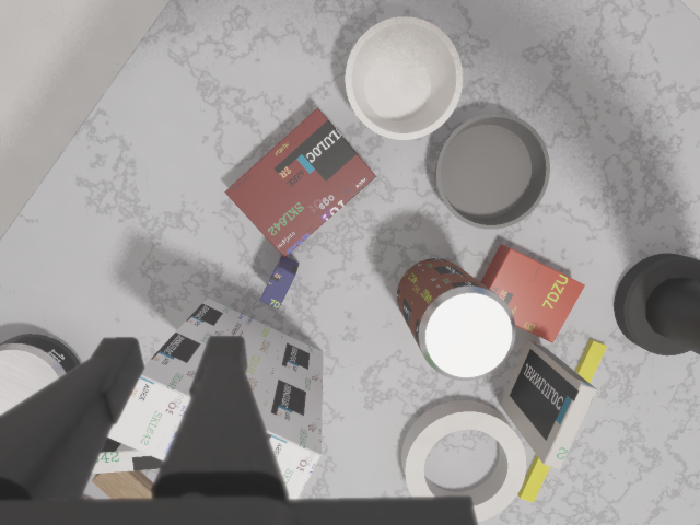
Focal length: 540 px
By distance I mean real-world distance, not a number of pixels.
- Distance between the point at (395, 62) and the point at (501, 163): 12 centimetres
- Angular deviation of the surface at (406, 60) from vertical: 90 deg
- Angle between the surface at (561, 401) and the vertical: 0 deg
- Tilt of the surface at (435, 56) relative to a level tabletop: 69 deg
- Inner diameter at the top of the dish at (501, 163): 9 centimetres
